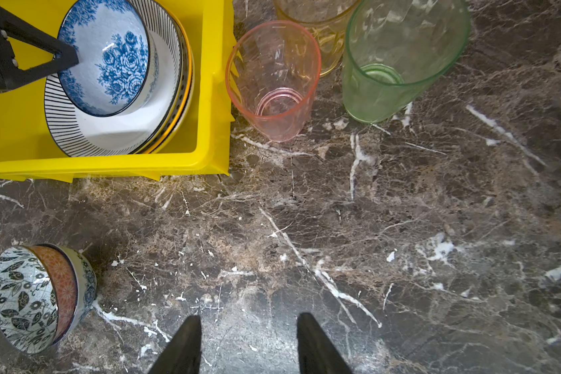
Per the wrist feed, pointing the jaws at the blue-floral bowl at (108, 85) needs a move up.
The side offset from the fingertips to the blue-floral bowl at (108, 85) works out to 16.7 cm left.
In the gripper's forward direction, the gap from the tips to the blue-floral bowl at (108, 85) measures 23.9 cm.
